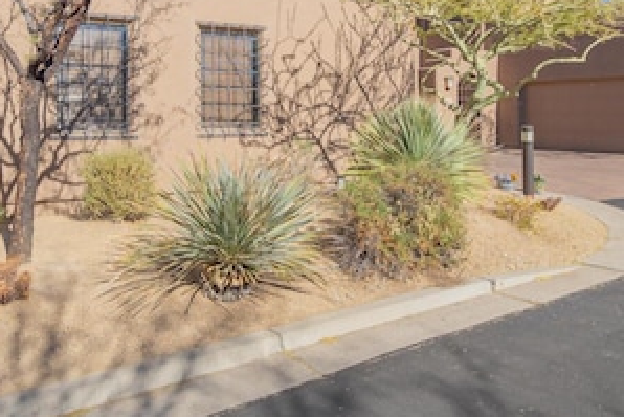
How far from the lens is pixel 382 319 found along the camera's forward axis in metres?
4.77

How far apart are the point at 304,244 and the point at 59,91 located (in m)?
4.66

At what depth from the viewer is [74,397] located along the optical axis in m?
3.39

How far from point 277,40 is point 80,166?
12.4ft

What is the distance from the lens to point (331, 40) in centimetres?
987

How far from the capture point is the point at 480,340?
4.43 meters

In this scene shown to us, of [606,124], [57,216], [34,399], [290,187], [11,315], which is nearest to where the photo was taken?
[34,399]

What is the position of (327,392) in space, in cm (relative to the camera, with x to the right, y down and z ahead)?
(8, 105, 363)

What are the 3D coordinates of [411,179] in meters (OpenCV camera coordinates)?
(0.96, -0.32, 5.72)

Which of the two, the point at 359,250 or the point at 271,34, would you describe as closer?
the point at 359,250

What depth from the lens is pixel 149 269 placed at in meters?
5.04

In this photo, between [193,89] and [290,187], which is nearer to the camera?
[290,187]

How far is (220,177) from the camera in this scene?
4.95 meters

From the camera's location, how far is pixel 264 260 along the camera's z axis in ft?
15.9

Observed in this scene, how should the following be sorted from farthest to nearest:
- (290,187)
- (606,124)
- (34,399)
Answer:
(606,124) → (290,187) → (34,399)

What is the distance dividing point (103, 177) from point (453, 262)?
4.35m

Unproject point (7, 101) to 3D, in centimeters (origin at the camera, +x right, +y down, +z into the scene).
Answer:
(-412, -144, 738)

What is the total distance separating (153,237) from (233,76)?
457 centimetres

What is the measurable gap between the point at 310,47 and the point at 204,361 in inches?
274

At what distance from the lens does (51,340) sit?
156 inches

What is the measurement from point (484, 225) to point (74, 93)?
5.75 metres

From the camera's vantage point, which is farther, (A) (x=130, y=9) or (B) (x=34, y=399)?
(A) (x=130, y=9)

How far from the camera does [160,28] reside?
27.0 feet
